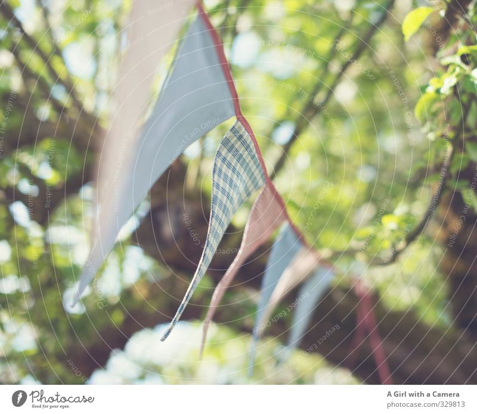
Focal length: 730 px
The span of the pink flag trim at (249, 243) along its longest direction is 20 cm.
Measured end to end, the blue checkered pennant at (225, 198) is approximately 22 cm.
In the real scene, the pink flag trim at (249, 243) and the blue checkered pennant at (225, 198) are separated by 9 cm, point to point.
The range from the camera to the blue checkered pennant at (225, 198) is 73 cm.
